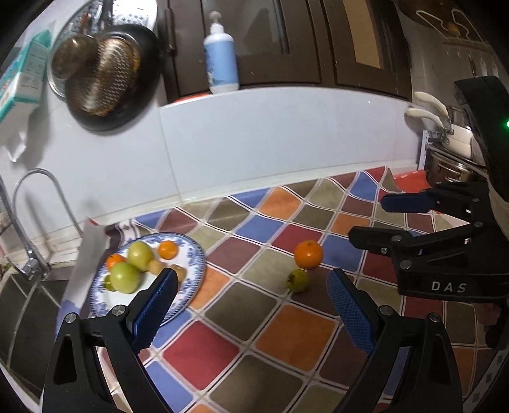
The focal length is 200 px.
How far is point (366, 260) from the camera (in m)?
0.254
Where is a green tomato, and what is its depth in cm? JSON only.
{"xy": [124, 277], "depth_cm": 23.3}
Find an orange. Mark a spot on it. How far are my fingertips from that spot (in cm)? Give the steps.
Where the fingertips would meet: pixel (251, 266), depth ≈ 13.1 cm
Orange: pixel (308, 254), depth ≈ 25.1 cm
Forward = object depth - fingertip depth = 25.1 - 13.1 = 12.0 cm
Right of the fingertips ≈ 7.5 cm
Down from the fingertips ≈ 1.7 cm
Distance = √(forward² + right² + down²) = √(12.0² + 7.5² + 1.7²) = 14.3 cm
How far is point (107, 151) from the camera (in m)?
0.309
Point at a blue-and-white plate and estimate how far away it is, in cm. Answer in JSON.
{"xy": [190, 257], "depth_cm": 30.0}
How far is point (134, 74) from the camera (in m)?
0.218
